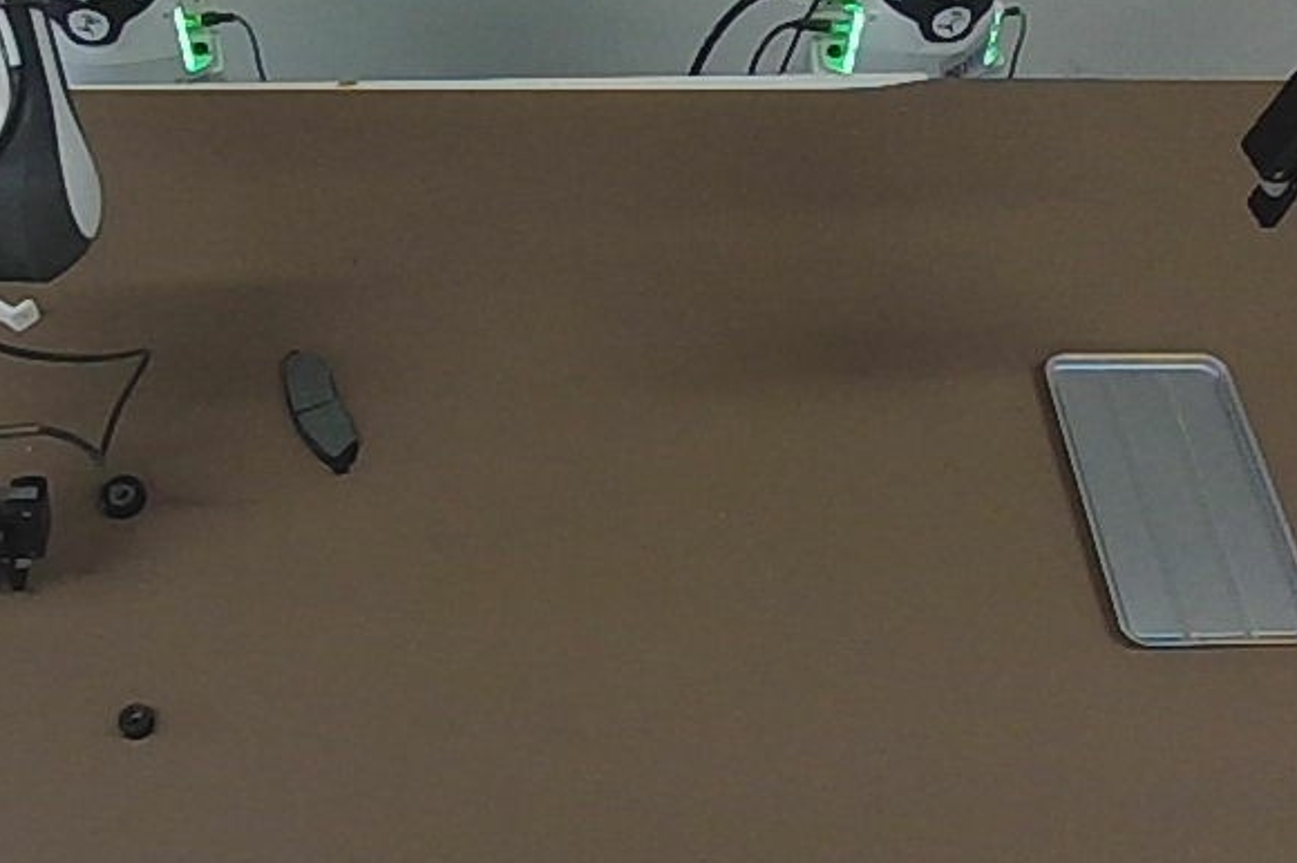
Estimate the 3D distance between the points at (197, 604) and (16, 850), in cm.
18.7
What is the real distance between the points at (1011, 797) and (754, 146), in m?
0.59
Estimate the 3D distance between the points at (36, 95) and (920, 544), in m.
0.66
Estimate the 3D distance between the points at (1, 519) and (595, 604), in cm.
39.4
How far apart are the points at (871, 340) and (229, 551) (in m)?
0.52
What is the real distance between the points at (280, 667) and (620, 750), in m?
0.23
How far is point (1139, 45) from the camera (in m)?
2.08
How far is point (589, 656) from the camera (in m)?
0.93
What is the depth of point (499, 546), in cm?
97.4
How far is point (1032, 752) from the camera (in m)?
0.89
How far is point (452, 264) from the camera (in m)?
1.13
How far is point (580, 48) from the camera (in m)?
2.04
